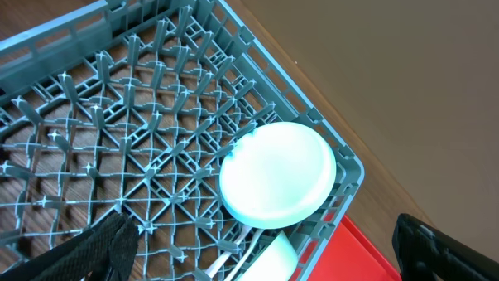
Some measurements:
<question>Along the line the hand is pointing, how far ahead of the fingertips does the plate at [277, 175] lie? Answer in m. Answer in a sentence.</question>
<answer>Ignoring sideways offset, the plate is ahead of the fingertips along the gripper's axis by 0.246 m.</answer>
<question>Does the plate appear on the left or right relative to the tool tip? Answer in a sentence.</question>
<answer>Relative to the gripper, the plate is on the right.</answer>
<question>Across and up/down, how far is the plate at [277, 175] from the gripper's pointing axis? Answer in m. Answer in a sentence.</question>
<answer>The in-plane displacement from the gripper axis to the plate at [277, 175] amounts to 0.018 m to the right and 0.150 m down.</answer>
